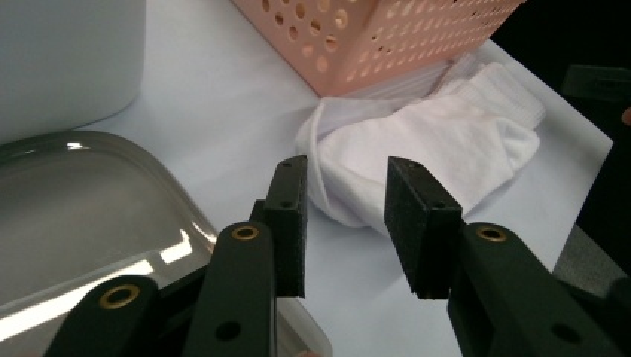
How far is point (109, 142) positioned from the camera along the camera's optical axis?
13.9 centimetres

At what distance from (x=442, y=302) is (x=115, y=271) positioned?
0.146 metres

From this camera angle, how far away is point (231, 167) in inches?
6.29

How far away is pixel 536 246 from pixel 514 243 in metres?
0.185

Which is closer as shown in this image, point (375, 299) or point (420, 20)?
point (375, 299)

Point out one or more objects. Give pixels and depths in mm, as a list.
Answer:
- white sock (415,140): 204 mm

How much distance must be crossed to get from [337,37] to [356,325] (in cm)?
15.0

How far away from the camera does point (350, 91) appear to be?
22.8cm

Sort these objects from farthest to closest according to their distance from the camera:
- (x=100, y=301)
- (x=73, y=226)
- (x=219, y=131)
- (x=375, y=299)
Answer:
1. (x=219, y=131)
2. (x=375, y=299)
3. (x=73, y=226)
4. (x=100, y=301)

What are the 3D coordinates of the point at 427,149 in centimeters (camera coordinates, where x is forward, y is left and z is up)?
(20.5, -7.2, 1.8)

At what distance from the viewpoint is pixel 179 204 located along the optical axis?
0.451ft

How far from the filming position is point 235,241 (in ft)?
0.226

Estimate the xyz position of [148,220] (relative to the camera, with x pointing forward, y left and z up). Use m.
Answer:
(0.128, 0.066, -0.017)

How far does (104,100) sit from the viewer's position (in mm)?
139

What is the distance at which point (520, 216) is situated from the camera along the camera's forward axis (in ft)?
0.742

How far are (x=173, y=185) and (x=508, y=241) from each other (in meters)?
0.127

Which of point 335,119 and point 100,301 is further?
point 335,119

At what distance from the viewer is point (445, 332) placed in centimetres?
15.1
